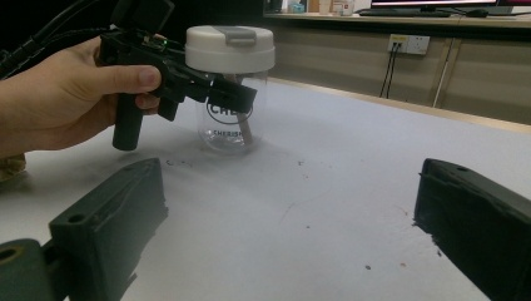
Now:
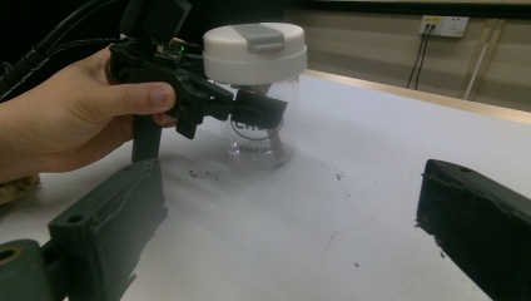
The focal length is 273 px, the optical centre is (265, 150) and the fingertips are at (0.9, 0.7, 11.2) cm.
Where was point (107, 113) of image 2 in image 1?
[97, 91]
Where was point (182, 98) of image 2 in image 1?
[166, 79]
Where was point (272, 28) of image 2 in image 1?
[246, 28]
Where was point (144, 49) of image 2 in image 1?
[132, 39]
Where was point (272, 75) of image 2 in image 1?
[245, 66]
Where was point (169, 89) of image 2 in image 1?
[156, 71]
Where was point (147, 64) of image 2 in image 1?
[136, 49]
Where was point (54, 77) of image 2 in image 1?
[47, 59]
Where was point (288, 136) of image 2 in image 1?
[256, 125]
